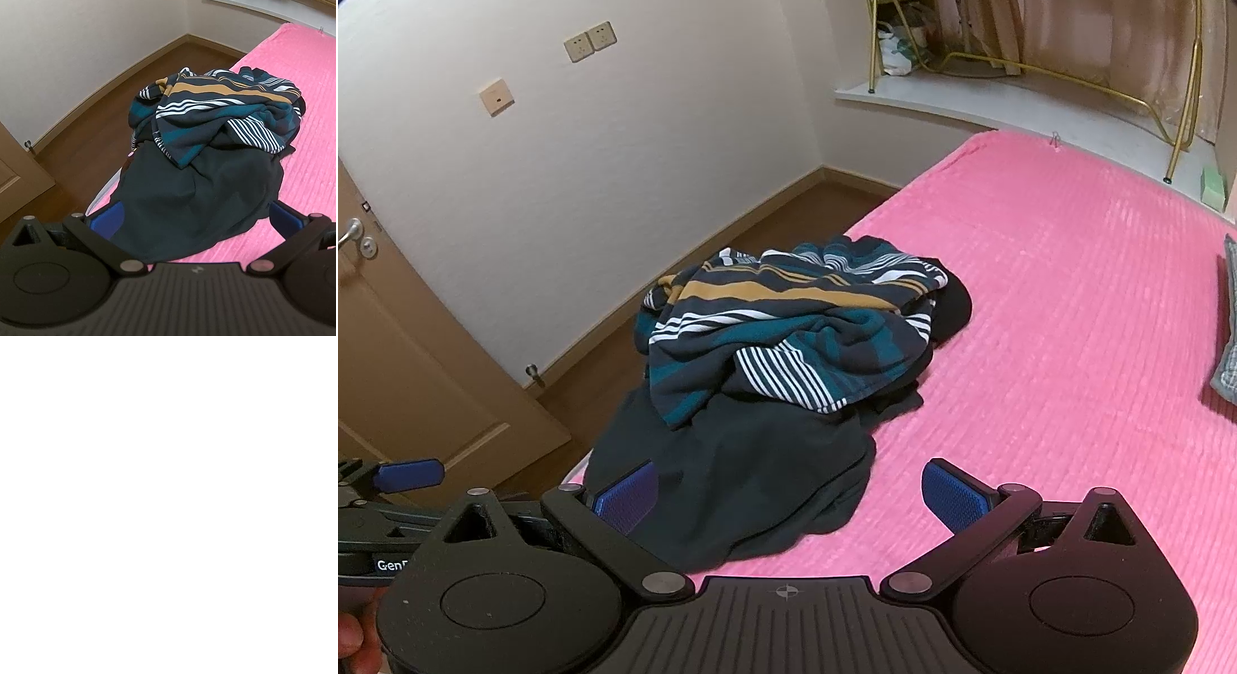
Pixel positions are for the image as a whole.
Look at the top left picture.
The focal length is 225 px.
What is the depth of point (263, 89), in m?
0.52
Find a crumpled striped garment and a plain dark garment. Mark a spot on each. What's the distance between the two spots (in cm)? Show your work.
Crumpled striped garment: pixel (219, 113), depth: about 44.2 cm
Plain dark garment: pixel (195, 199), depth: about 45.1 cm
Offset across the image: about 18.1 cm
Depth offset = 45.1 - 44.2 = 0.9 cm
Straight-line distance = sqrt(offset across the image^2 + depth offset^2) = sqrt(18.1^2 + 0.9^2) = 18.1 cm
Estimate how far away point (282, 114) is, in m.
0.47
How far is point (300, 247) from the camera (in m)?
0.07
